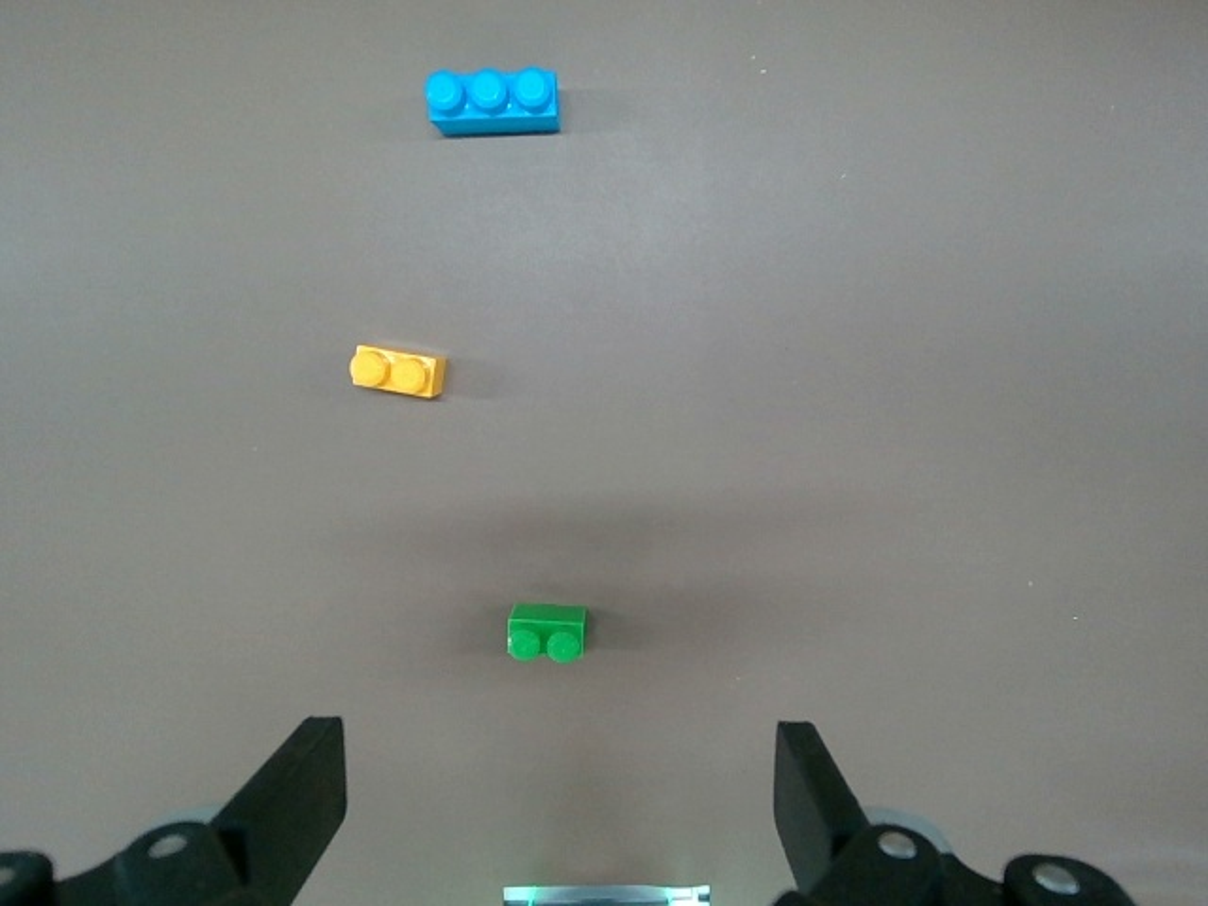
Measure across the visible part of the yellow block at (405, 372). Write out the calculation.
Actual span ≈ 7.2 cm
Edges: (350, 363), (445, 379)
Apparent span = sqrt((445 - 350)^2 + (379 - 363)^2) = 96 px
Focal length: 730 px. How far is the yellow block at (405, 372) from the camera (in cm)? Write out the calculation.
Depth = focal length * actual span / apparent span = 730 * 7.2 / 96 = 54.8 cm
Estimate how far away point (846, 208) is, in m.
0.58
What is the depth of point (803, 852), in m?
0.13
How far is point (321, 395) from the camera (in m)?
0.61
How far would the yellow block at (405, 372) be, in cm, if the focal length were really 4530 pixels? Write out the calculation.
Depth = focal length * actual span / apparent span = 4530 * 7.2 / 96 = 339.8 cm
